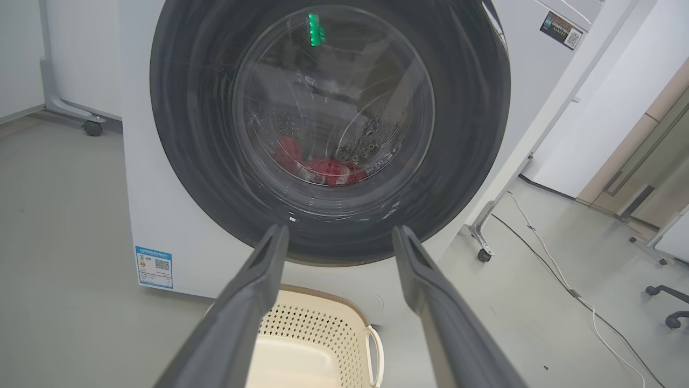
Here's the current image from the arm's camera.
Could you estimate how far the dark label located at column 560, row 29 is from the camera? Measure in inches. The camera is 12.4 inches from the dark label located at column 560, row 29.
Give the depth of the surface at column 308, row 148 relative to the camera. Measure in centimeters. 48.1 centimeters.
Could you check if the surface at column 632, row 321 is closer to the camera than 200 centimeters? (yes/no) yes
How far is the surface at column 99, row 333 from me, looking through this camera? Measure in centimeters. That's 42.6 centimeters.
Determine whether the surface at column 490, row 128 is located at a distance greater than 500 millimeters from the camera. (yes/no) no
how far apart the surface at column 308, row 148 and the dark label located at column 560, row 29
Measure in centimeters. Somewhere around 39.5 centimeters.
